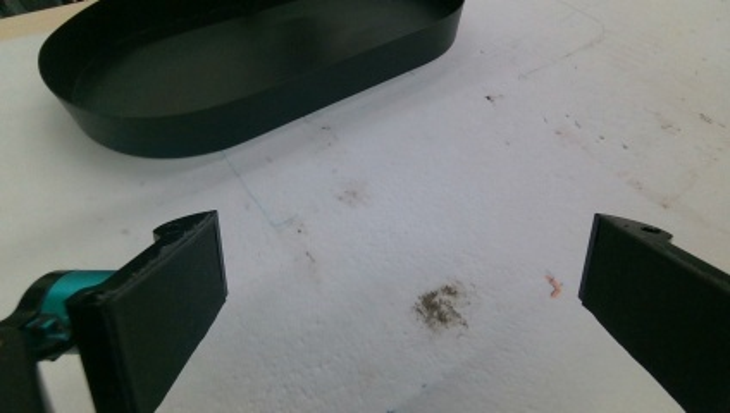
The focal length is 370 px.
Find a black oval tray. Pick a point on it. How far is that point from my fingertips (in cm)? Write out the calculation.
Where the fingertips would meet: at (398, 227), depth ~ 11.2 cm
Black oval tray: at (178, 76), depth ~ 25.1 cm
Forward = object depth - fingertip depth = 25.1 - 11.2 = 13.9 cm
Right of the fingertips ~ -13.6 cm
Down from the fingertips ~ -9.4 cm
Straight-line distance = sqrt(forward**2 + right**2 + down**2) = sqrt(13.9**2 + (-13.6)**2 + (-9.4)**2) = 21.6 cm
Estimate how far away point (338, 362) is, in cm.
14.3
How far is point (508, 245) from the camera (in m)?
0.18
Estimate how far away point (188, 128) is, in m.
0.19
